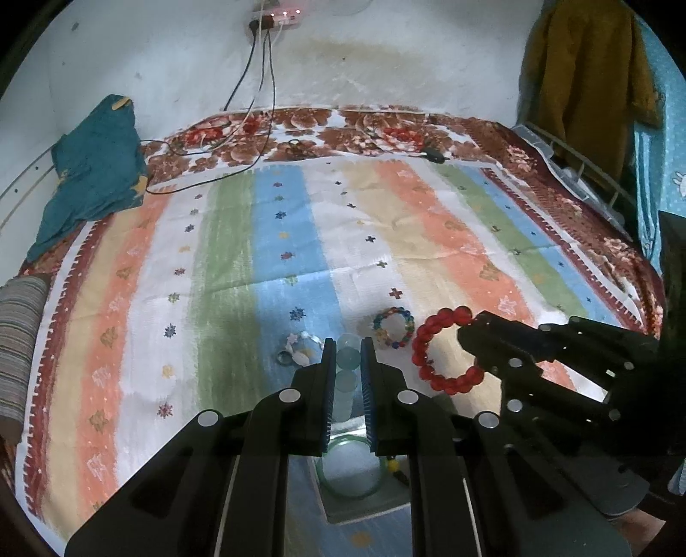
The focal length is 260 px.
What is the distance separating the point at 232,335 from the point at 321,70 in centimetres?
89.8

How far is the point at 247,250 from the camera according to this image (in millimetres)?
418

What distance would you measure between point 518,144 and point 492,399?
110.6 cm

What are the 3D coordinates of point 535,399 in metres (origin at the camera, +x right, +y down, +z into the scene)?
(0.083, 0.051, 0.086)

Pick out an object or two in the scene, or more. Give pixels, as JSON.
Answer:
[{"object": "metal rack", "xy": [575, 172]}, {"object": "small dark ring", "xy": [283, 357]}, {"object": "teal cloth", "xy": [90, 172]}, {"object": "green bangle", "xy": [350, 469]}, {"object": "striped pillow", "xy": [17, 334]}, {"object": "multicolour bead bracelet", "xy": [393, 327]}]

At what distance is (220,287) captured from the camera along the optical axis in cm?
36.2

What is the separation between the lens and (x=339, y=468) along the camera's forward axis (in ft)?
0.71

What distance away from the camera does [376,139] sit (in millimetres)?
756

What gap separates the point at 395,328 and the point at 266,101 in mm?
878

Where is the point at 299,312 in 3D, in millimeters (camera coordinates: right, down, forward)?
(-64, 40, 348)

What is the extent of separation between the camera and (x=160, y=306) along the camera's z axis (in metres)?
0.32

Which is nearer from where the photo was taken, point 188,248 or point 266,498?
point 266,498

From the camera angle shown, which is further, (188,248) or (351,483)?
(188,248)

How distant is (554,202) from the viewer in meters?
0.69

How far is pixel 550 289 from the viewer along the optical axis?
16.46 inches

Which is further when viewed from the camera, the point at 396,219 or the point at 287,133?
the point at 287,133

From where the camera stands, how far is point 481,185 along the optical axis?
676 mm

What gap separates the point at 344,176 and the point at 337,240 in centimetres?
24.7
